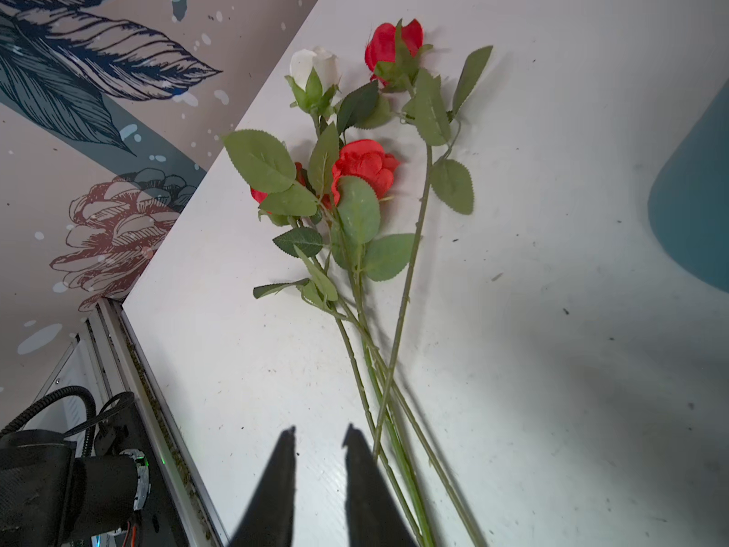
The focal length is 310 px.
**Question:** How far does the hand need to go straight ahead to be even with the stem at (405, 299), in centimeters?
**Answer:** 14.7 cm.

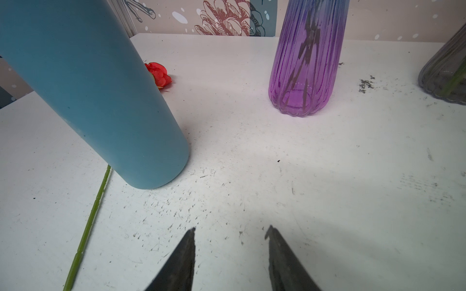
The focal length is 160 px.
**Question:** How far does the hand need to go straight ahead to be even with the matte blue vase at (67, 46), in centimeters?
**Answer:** 6.4 cm.

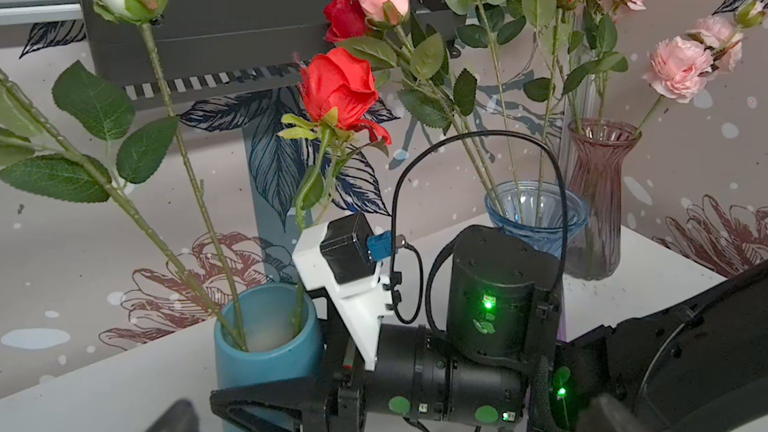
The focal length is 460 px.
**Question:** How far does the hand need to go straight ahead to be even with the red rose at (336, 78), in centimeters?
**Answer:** 30.5 cm.

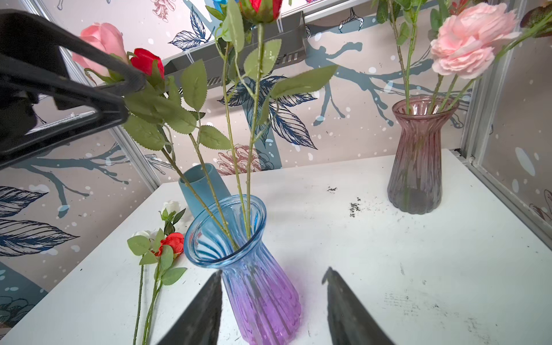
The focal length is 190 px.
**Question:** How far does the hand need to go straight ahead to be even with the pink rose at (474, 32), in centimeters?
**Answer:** 19.3 cm.

